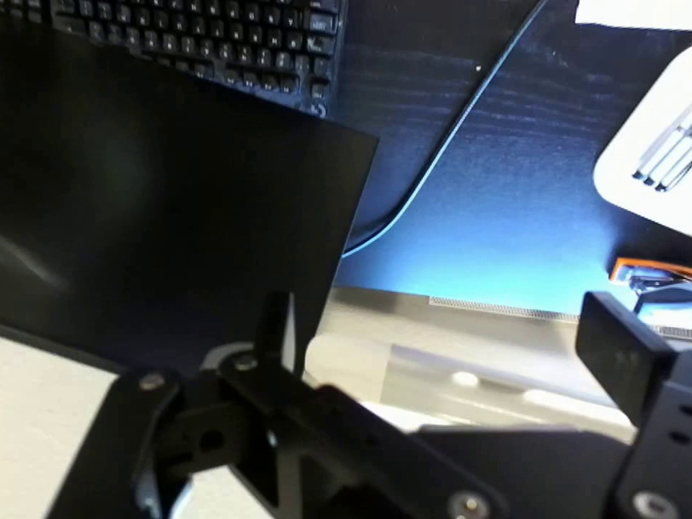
### Tell me the distance from the viewpoint to the spot at pixel (509, 497). Measure in cm.
8.2 cm

### what is distance between the spot at pixel (64, 39) and the spot at pixel (509, 497)
Measure in cm.
53.8 cm

### From the camera, how far is the spot at pixel (50, 326) in cm?
25.2 cm

### Let me know whether the spot at pixel (686, 220) is farther from the camera than 100 cm.
No

